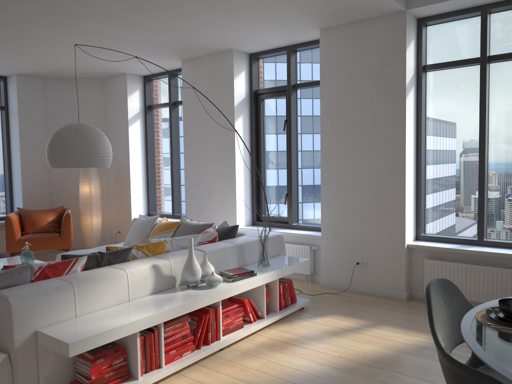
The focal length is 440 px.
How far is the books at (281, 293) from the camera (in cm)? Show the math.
Edges: (281, 282), (282, 310)
Actual size ≈ 26.1 cm
Size in pixels = sqrt((282 - 281)^2 + (310 - 282)^2) = 28 px
Depth = focal length * actual size / size in pixels = 440 * 26.1 / 28 = 410.1 cm
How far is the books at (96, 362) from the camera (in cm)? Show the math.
Edges: (77, 361), (126, 354)
Actual size ≈ 32.2 cm
Size in pixels = sqrt((126 - 77)^2 + (361 - 354)^2) = 49 px
Depth = focal length * actual size / size in pixels = 440 * 32.2 / 49 = 289.1 cm
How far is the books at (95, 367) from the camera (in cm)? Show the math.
Edges: (73, 363), (125, 359)
Actual size ≈ 34.2 cm
Size in pixels = sqrt((125 - 73)^2 + (363 - 359)^2) = 52 px
Depth = focal length * actual size / size in pixels = 440 * 34.2 / 52 = 289.4 cm
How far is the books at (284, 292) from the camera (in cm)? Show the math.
Edges: (278, 279), (285, 307)
Actual size ≈ 28.3 cm
Size in pixels = sqrt((285 - 278)^2 + (307 - 279)^2) = 29 px
Depth = focal length * actual size / size in pixels = 440 * 28.3 / 29 = 429.4 cm
